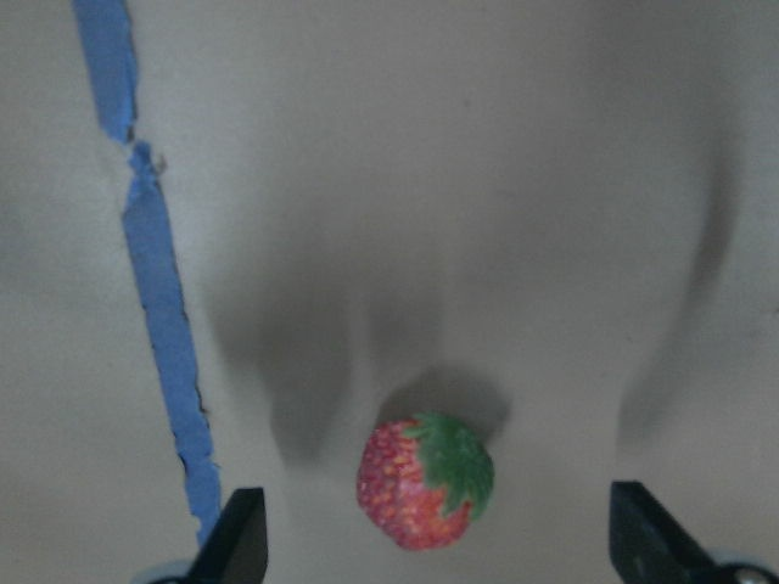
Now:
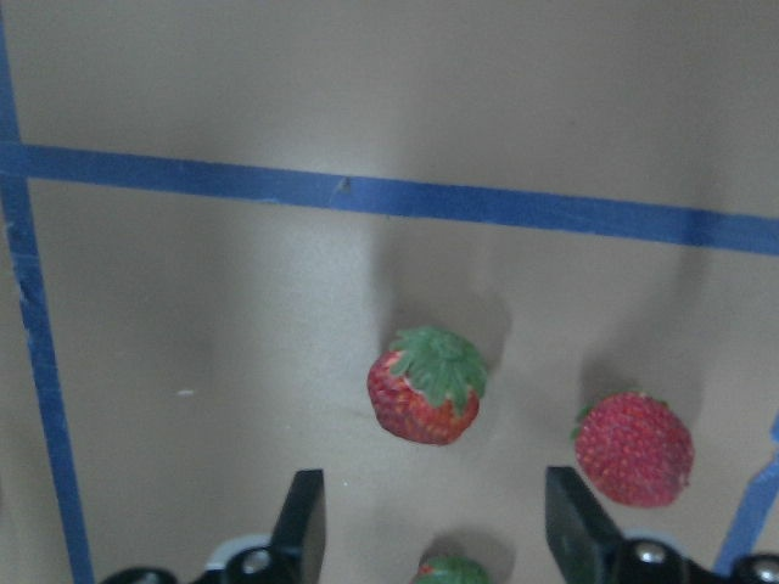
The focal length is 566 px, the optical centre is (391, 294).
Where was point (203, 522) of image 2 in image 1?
out of view
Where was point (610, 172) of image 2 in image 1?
out of view
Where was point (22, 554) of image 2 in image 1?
out of view
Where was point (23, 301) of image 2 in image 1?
out of view
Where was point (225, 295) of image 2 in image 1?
out of view
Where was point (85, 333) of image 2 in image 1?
out of view
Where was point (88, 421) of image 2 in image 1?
out of view
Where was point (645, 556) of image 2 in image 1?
on the gripper
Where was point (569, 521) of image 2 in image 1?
on the gripper
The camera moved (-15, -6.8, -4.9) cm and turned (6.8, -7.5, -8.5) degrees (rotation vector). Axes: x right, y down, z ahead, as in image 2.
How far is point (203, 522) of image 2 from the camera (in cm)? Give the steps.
Same point in image 1: out of view, so can't triangulate
Depth: about 21.0 cm
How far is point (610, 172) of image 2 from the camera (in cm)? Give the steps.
Same point in image 1: out of view, so can't triangulate
Depth: about 14.5 cm
